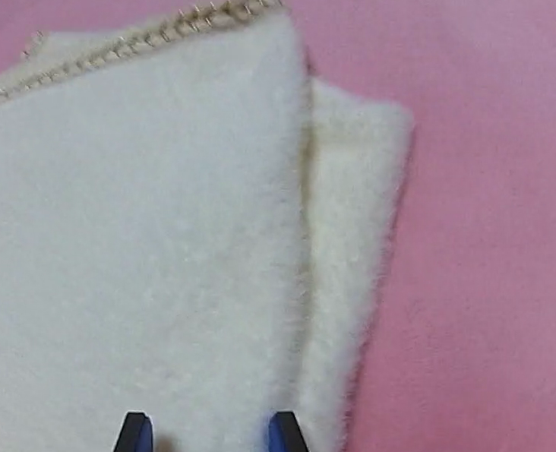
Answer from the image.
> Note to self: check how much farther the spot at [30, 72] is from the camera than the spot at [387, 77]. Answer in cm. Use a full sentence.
The additional distance from the camera to the spot at [30, 72], beyond the spot at [387, 77], is 7.4 cm.
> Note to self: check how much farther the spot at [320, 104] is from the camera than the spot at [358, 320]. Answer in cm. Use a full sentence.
The additional distance from the camera to the spot at [320, 104], beyond the spot at [358, 320], is 5.8 cm.
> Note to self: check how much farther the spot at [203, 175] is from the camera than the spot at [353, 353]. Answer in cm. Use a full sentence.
The additional distance from the camera to the spot at [203, 175], beyond the spot at [353, 353], is 5.0 cm.
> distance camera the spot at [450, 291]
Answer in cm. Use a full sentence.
The range from the camera to the spot at [450, 291] is 15.2 cm.
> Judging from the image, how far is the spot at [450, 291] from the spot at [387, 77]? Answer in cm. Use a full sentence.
The Euclidean distance from the spot at [450, 291] to the spot at [387, 77] measures 11.6 cm.
